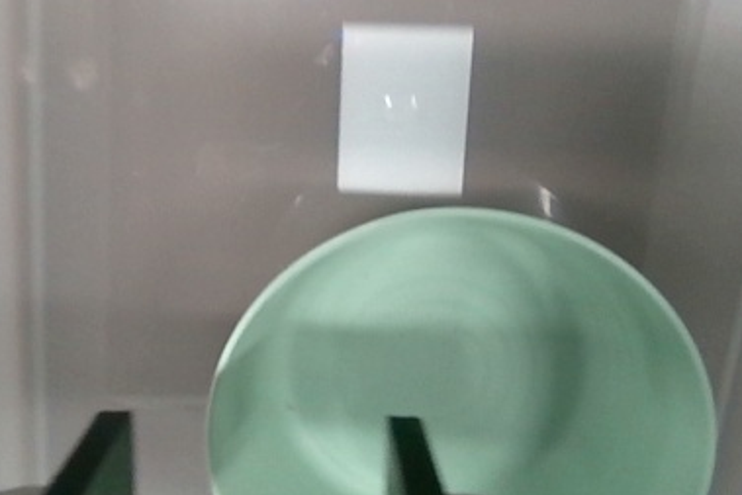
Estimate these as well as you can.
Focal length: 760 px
**Question:** Tapping the mint green bowl at pixel (x=549, y=372) on its left edge sends it which way, away from the centre or toward the centre of the image?
(a) toward the centre
(b) away from the centre
**Answer:** (b) away from the centre

**Question:** Is the horizontal gap from the mint green bowl at pixel (x=549, y=372) to the left edge bigger than half the image width?
(a) yes
(b) no
**Answer:** (a) yes

